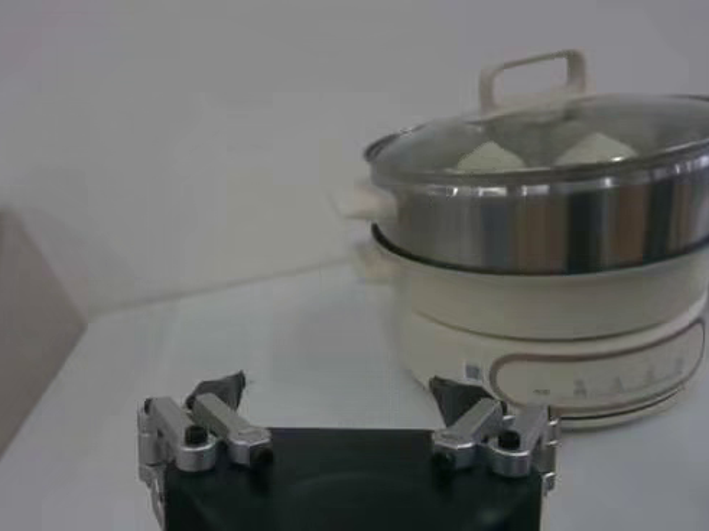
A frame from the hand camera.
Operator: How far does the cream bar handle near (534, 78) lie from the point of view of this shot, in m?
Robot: 0.70 m
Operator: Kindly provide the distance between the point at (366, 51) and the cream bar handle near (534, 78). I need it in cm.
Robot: 25 cm
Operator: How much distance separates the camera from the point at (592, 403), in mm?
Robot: 365 mm
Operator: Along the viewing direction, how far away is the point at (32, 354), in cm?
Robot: 71 cm
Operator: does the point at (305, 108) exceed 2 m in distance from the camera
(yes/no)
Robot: No
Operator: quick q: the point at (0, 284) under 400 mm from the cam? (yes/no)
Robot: No
